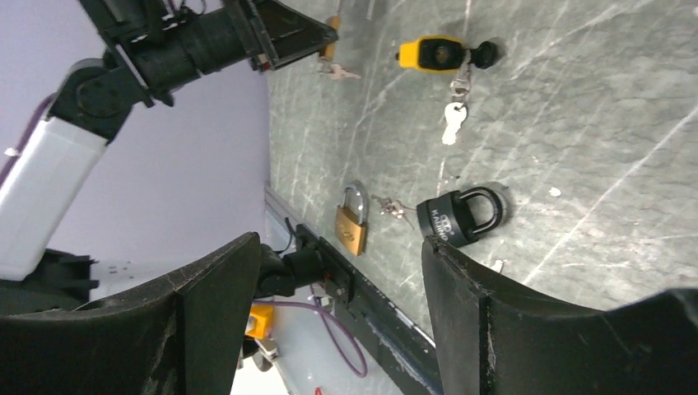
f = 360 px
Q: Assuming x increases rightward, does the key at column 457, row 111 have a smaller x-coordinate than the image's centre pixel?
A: No.
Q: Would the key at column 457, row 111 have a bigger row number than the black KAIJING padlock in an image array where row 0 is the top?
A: No.
